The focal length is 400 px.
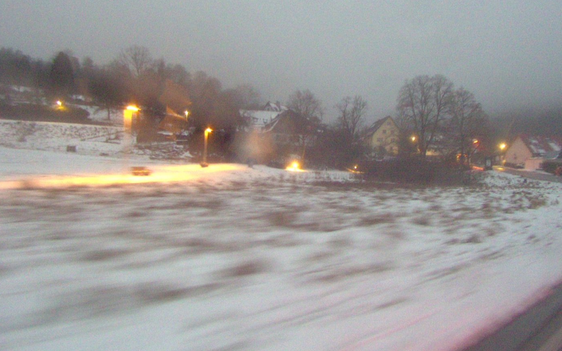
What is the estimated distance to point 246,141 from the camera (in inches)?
2755

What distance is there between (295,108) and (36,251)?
68717 millimetres

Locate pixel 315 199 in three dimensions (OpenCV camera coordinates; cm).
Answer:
(143, 97, 1673)

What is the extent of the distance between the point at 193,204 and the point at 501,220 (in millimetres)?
9535

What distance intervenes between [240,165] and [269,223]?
47.8 meters

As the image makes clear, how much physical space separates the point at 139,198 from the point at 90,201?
7.28 ft

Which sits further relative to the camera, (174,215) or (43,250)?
(174,215)

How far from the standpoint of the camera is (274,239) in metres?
7.51

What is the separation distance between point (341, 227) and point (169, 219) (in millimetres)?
3952

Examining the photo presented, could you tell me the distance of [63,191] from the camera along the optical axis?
14550 millimetres

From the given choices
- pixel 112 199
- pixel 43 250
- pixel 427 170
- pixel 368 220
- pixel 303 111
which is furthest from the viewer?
pixel 303 111

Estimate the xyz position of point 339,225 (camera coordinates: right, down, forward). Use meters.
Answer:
(1.33, 1.11, 9.19)

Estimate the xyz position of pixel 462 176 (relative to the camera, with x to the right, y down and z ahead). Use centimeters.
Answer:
(2468, 14, 5542)

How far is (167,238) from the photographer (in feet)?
23.1

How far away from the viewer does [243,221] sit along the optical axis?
9.08 metres

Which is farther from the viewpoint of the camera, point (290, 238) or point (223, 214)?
point (223, 214)

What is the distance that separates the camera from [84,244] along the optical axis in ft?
20.9

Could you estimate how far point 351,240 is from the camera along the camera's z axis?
25.0ft

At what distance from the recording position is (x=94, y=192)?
1586cm

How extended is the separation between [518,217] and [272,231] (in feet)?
29.7

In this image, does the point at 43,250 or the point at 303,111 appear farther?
the point at 303,111

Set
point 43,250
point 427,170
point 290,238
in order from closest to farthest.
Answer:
point 43,250 → point 290,238 → point 427,170

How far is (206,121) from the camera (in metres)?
73.8
